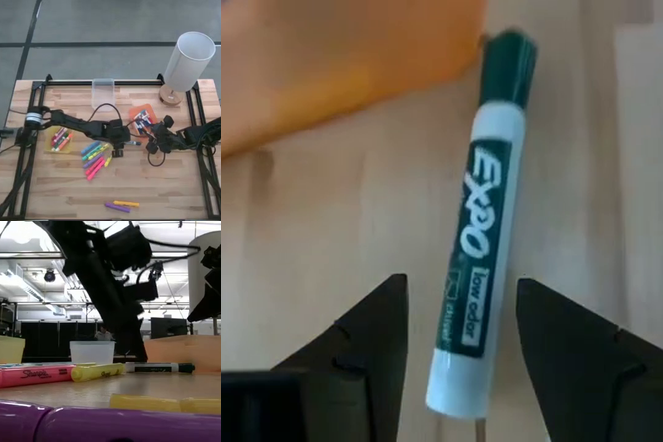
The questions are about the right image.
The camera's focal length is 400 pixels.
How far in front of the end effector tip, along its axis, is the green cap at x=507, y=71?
Roughly 4.1 centimeters ahead of the tips.
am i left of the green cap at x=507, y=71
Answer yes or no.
Yes.
